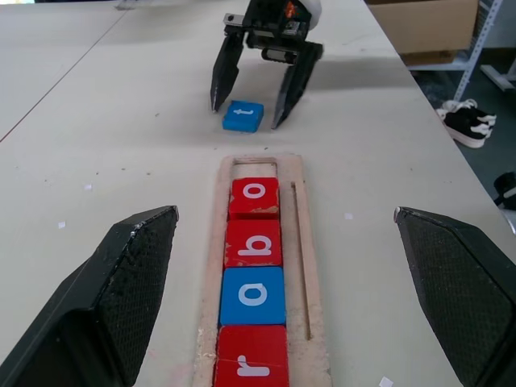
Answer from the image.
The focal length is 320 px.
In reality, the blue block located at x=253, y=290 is 3.1 cm wide.
